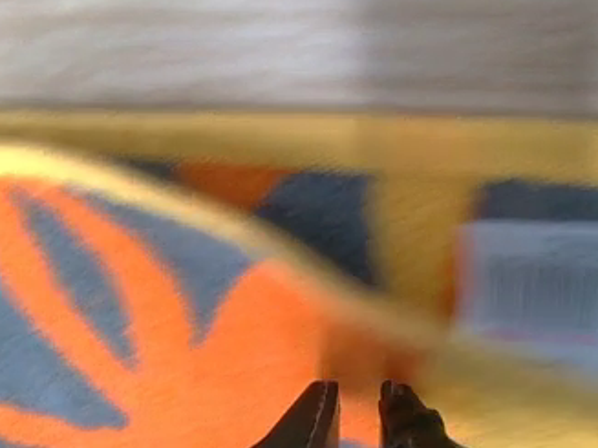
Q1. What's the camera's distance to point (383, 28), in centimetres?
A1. 11.5 cm.

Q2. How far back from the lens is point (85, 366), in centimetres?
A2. 18.0 cm.

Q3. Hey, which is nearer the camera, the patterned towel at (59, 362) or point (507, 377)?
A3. Point (507, 377).

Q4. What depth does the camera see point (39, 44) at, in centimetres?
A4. 14.4 cm.

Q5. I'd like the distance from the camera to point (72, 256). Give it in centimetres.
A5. 16.2 cm.

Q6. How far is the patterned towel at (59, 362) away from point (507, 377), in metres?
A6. 0.112 m.

